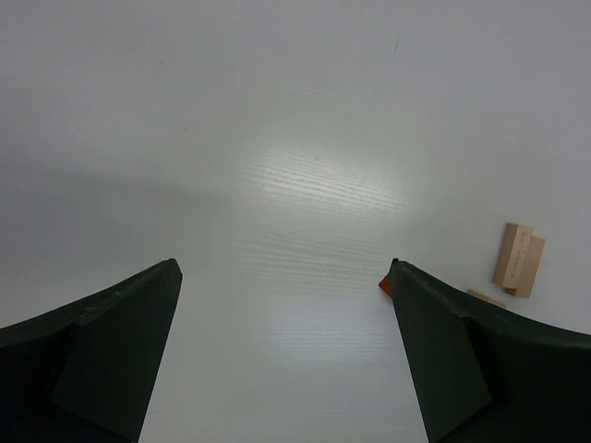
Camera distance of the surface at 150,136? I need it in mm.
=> ~292 millimeters
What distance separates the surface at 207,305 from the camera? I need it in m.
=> ~0.329 meters
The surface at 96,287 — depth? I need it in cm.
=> ~29.8 centimeters
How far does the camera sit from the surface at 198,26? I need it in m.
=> ~0.289 meters
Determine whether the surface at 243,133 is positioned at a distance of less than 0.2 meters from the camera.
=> no
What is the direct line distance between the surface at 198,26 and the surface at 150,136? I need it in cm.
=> ~9.6 centimeters
